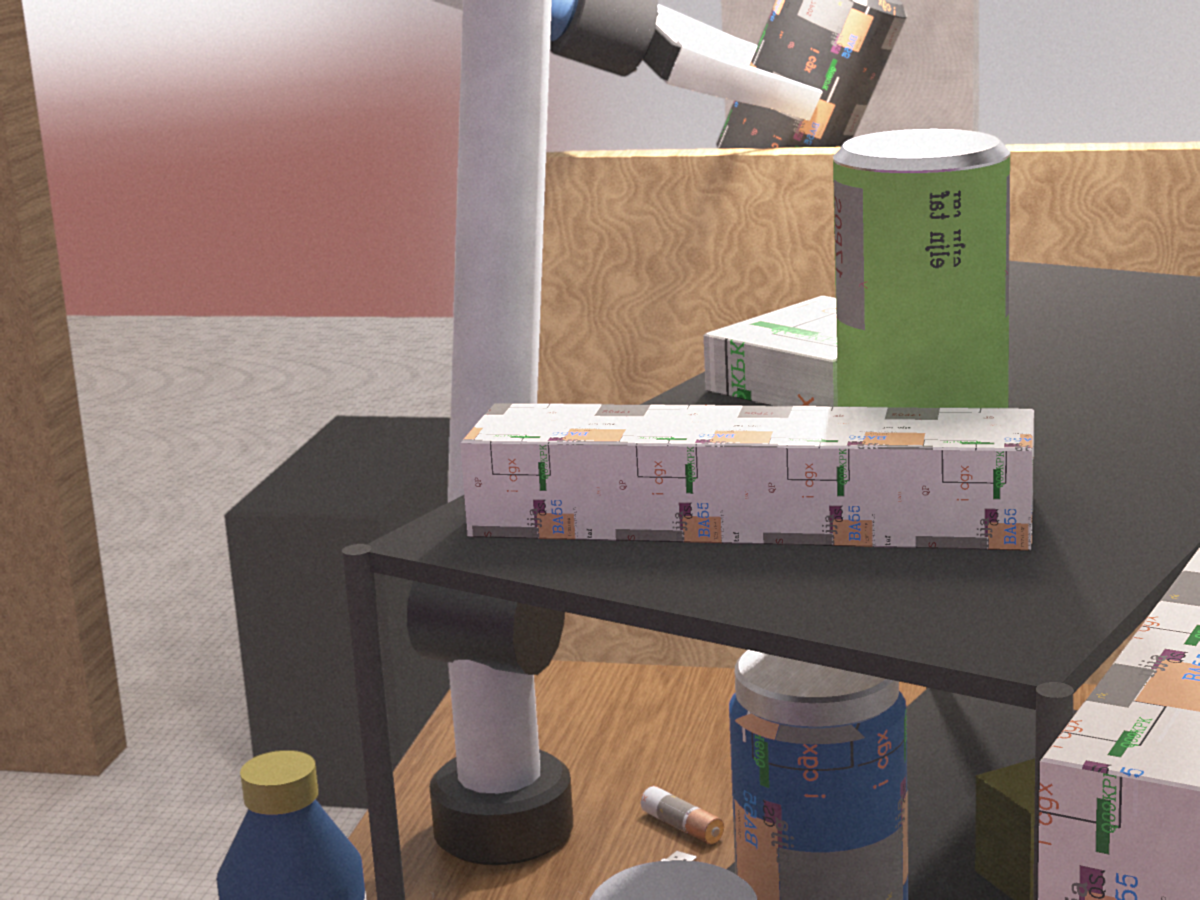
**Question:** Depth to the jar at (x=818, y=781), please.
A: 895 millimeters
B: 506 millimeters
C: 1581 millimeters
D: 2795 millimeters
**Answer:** A

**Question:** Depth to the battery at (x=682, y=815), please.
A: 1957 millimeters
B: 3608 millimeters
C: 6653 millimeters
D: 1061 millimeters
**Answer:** D

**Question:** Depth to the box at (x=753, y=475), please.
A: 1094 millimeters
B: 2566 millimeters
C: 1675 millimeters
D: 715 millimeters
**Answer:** D

